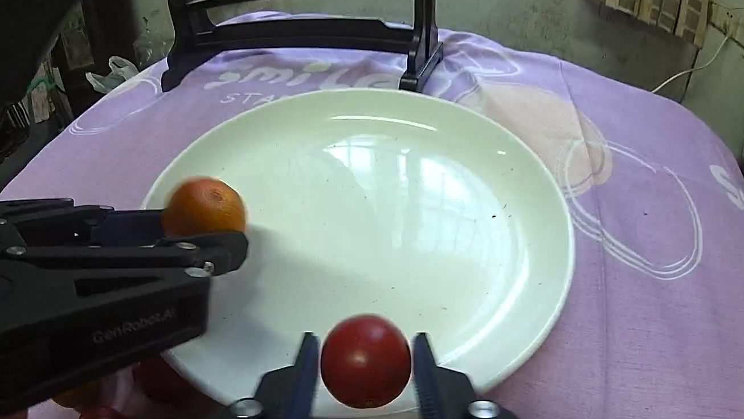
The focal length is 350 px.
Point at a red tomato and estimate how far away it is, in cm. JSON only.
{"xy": [367, 362], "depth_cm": 10.0}
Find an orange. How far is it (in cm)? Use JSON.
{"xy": [203, 206], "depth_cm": 14.8}
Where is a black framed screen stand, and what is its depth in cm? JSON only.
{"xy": [301, 32], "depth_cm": 36.4}
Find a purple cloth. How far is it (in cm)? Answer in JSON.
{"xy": [649, 323], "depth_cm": 15.6}
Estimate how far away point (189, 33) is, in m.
0.389
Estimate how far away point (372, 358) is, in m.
0.101
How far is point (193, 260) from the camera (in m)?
0.107
